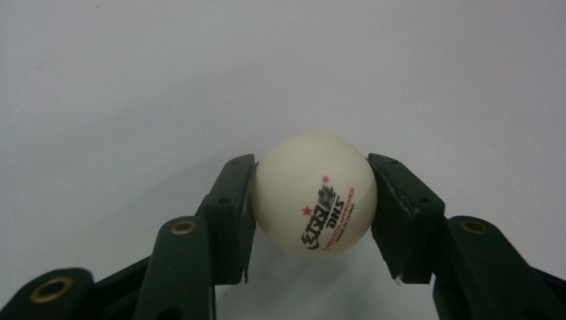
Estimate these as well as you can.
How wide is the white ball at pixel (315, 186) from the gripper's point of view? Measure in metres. around 0.034 metres
